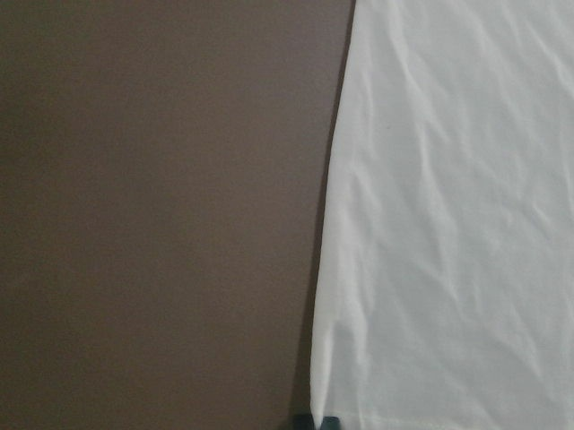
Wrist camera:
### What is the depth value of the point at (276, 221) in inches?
6.6in

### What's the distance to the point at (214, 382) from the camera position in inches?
5.8in

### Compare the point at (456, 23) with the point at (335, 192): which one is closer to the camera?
the point at (335, 192)

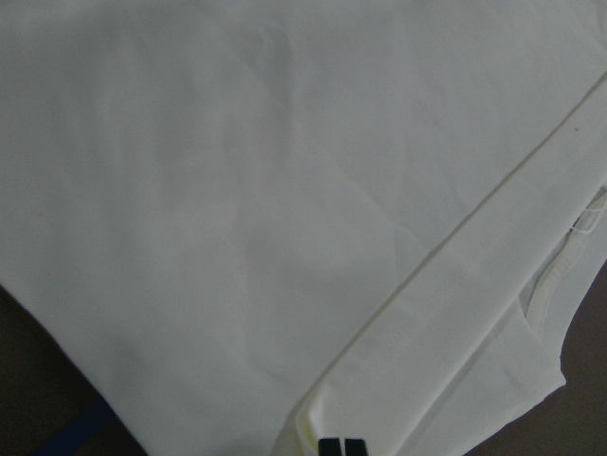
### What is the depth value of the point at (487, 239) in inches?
9.5in

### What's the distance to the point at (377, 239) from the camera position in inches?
8.7in

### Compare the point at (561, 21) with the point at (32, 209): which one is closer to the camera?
the point at (32, 209)

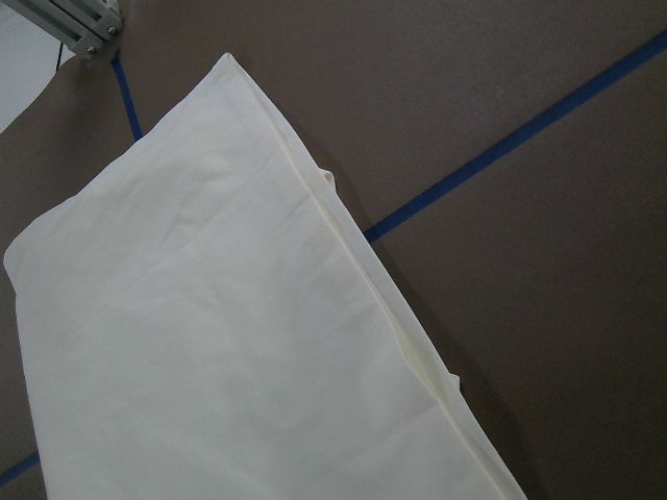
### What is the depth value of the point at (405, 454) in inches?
10.6in

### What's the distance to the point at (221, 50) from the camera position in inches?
17.7in

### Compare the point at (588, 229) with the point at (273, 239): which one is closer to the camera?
the point at (588, 229)

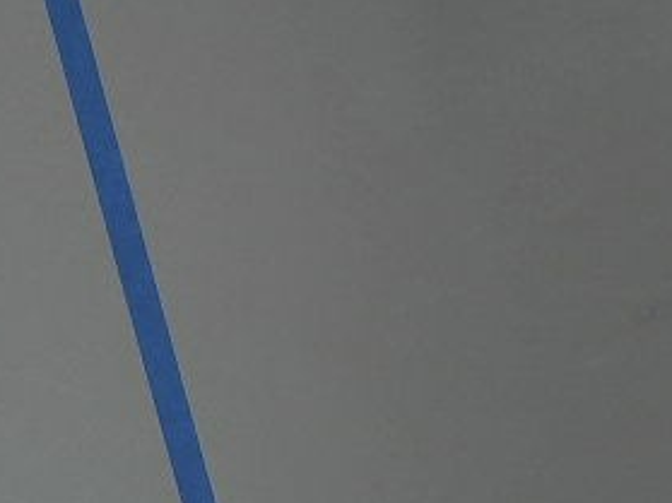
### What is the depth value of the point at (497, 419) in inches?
13.7in

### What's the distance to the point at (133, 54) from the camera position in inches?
13.0in

